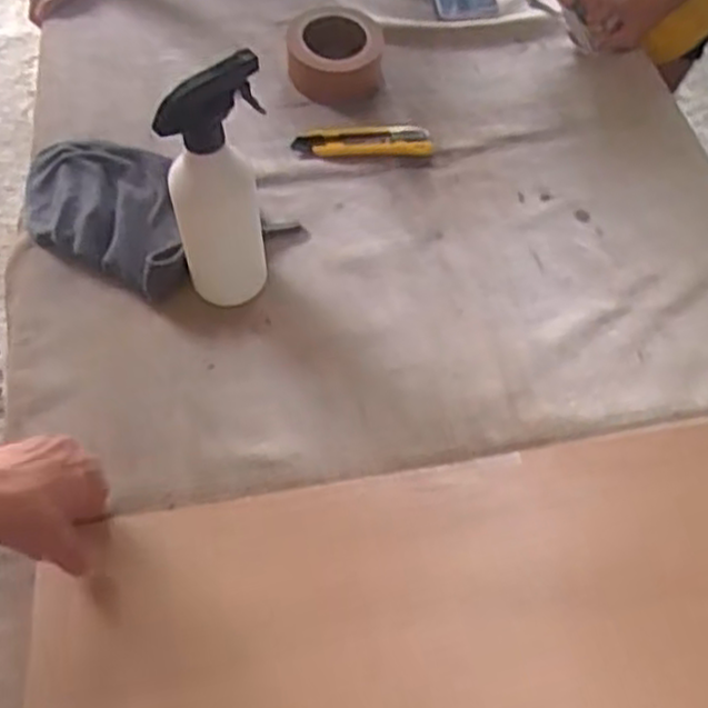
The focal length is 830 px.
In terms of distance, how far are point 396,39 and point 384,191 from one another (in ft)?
0.776

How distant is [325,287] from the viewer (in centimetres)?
77.5

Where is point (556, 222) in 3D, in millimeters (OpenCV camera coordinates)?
(200, -131, 802)

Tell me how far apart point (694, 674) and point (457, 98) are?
23.80 inches

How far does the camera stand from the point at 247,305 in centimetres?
75.0

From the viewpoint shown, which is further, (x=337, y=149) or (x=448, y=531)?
(x=337, y=149)

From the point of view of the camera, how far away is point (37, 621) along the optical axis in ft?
2.046

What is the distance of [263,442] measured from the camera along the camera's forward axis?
68.7 centimetres

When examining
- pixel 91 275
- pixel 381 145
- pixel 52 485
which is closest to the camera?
pixel 52 485

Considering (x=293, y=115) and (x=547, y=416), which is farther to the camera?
(x=293, y=115)

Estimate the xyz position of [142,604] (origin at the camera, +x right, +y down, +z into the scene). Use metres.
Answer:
(-0.150, 0.174, 0.621)

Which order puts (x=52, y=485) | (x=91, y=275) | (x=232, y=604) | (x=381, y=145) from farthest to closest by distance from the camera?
(x=381, y=145)
(x=91, y=275)
(x=232, y=604)
(x=52, y=485)

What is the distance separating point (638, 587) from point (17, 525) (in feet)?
1.376

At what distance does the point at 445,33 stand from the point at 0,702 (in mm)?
789

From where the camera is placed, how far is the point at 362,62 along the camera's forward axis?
878 millimetres

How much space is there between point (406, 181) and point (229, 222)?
0.771 feet

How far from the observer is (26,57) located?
6.710 feet

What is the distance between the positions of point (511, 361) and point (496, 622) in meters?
0.218

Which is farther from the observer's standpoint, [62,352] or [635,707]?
[62,352]

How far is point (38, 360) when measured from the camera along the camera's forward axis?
723 millimetres

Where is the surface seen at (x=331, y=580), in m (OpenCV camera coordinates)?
(-0.015, 0.158, 0.617)

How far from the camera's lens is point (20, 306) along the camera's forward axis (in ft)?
2.439

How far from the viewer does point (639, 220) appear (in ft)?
2.639
